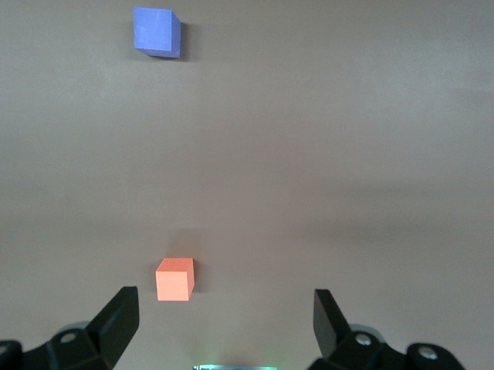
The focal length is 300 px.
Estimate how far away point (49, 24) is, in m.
0.520
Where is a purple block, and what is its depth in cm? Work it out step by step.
Position in the image: (157, 31)
Opposite edges: (133, 33), (181, 33)
Size in pixels = 181 − 133 = 48 px
Physical size ≈ 8.1 cm
Distance = focal length × physical size ÷ size in pixels = 300 × 8.1 ÷ 48 = 50.6 cm
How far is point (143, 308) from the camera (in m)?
0.648
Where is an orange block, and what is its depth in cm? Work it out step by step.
Position in the image: (174, 279)
Opposite edges: (175, 257), (175, 301)
Size in pixels = 301 − 257 = 44 px
Physical size ≈ 8.4 cm
Distance = focal length × physical size ÷ size in pixels = 300 × 8.4 ÷ 44 = 57.3 cm
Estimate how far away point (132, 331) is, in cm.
14.3
